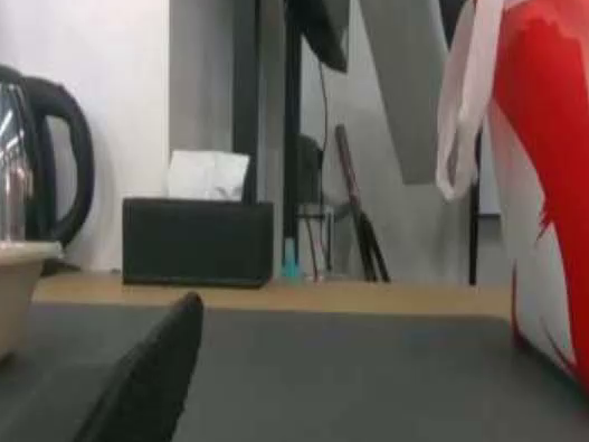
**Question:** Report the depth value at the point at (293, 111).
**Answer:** Roughly 151.3 centimeters

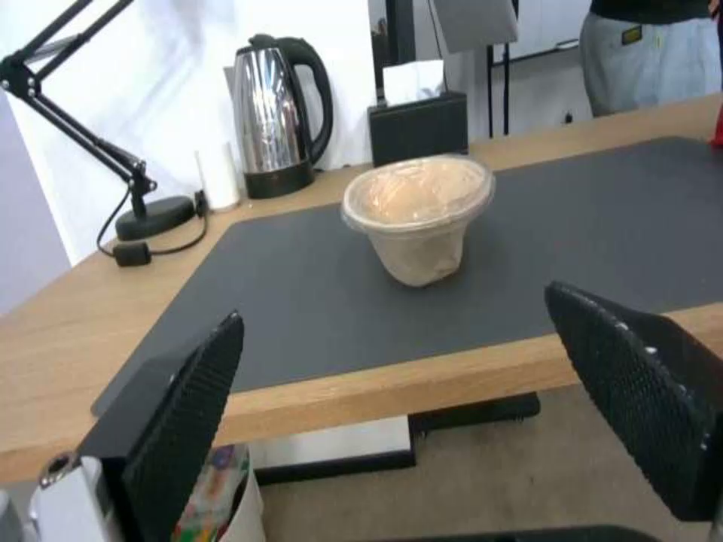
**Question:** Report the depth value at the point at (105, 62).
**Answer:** Roughly 84.5 centimeters

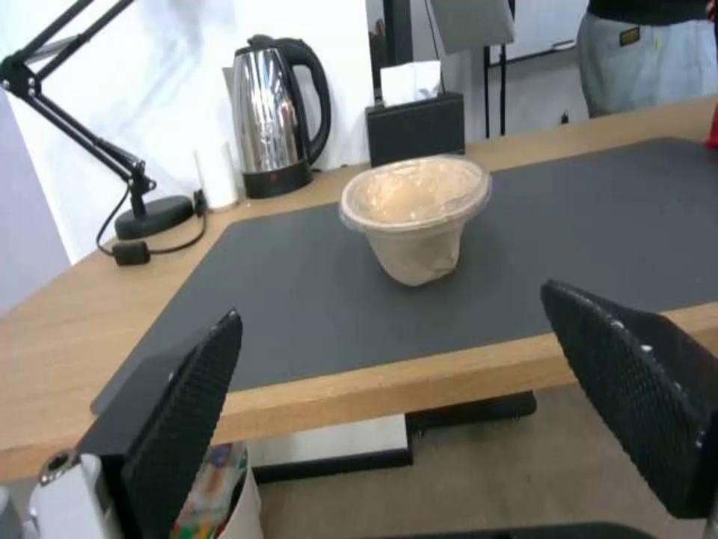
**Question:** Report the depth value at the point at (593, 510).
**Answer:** Roughly 109.3 centimeters

